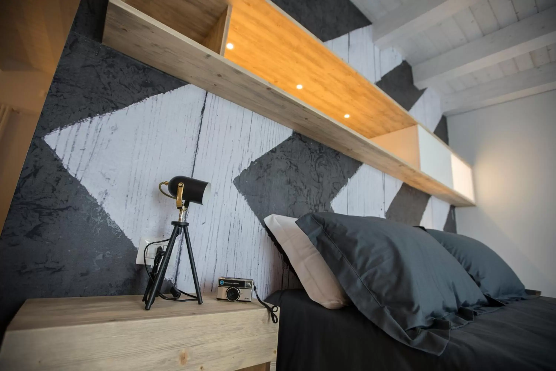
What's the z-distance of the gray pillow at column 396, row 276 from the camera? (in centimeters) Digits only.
96.9
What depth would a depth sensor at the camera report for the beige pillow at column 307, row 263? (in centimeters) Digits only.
117.2
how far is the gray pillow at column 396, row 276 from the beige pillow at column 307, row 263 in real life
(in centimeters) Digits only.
31.8
